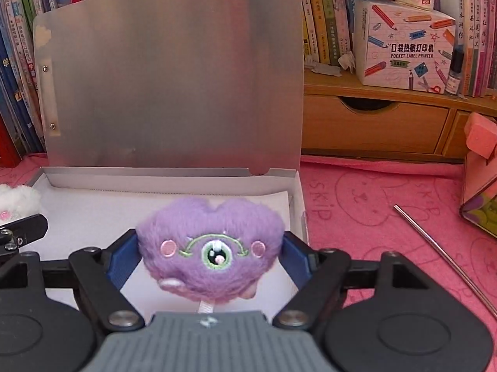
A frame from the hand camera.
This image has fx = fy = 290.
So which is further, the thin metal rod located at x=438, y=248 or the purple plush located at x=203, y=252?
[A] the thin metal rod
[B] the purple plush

A

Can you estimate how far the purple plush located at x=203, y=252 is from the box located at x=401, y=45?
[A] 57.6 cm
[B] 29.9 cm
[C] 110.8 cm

B

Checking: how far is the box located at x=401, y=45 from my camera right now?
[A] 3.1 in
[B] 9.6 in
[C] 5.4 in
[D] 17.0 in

B

